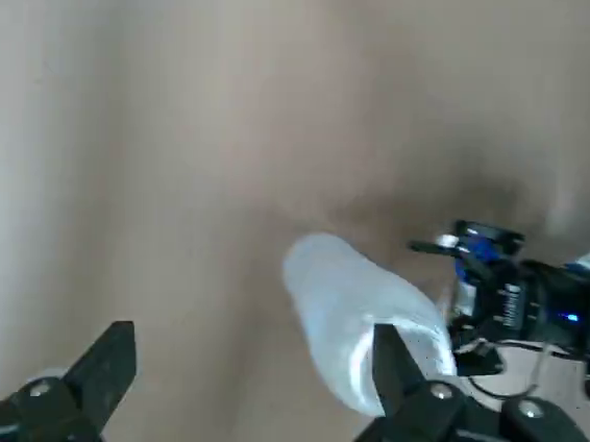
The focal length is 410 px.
Question: Lining up with the bottle @ column 360, row 332 — what's the left/right and up/down move for the gripper? (Unit: centimetres) Digits only. Use signs: + is right and down.
Answer: +5.7, +4.3

Question: find the forward offset of the bottle @ column 360, row 332 from the fingertips along the tool axis
(Unit: centimetres) Digits only.
Answer: 8.7

